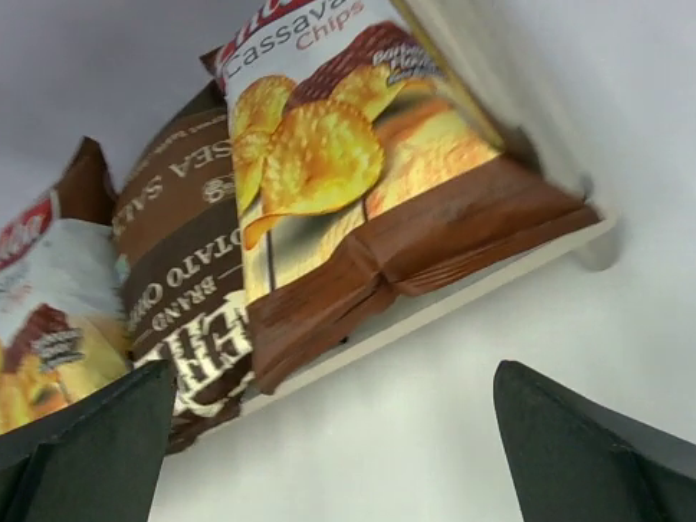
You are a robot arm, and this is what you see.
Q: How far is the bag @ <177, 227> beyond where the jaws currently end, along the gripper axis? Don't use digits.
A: Nineteen centimetres.
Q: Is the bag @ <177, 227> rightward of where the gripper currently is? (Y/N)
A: N.
